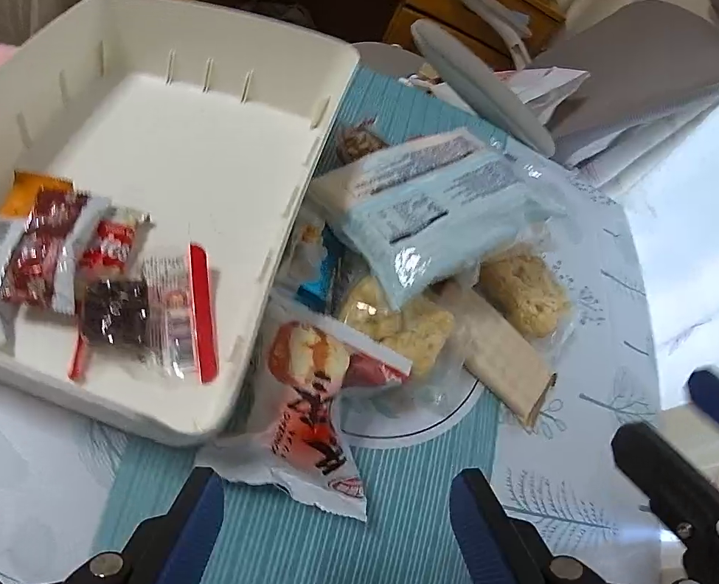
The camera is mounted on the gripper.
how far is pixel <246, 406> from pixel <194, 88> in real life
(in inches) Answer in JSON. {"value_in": 12.2}
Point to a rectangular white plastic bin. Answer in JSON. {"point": [201, 107]}
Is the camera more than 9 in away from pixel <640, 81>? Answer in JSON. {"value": true}
